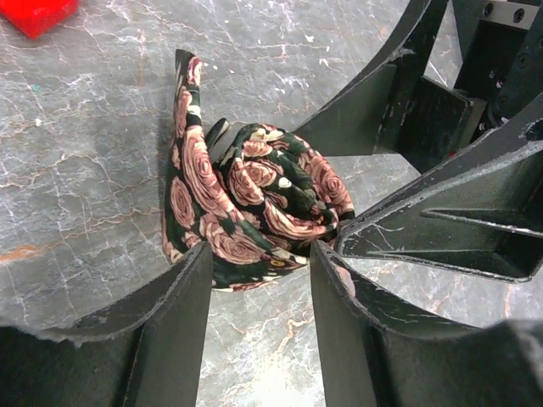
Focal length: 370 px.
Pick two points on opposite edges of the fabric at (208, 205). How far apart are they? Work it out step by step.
Actual span ≈ 8.2 cm
Endpoints: (169, 257), (272, 125)
Apparent span = √((272 − 169)² + (257 − 125)²) = 167 px
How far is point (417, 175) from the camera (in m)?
0.382
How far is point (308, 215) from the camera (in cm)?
16.3
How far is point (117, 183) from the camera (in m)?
0.197
